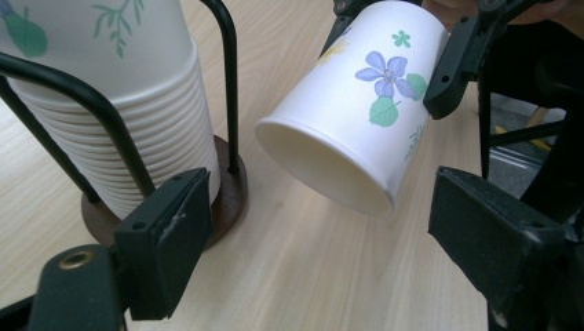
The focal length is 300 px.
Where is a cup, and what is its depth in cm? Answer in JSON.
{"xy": [358, 102], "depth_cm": 10.8}
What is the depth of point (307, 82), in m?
0.120
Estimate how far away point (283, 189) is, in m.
0.229
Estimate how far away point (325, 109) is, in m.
0.106
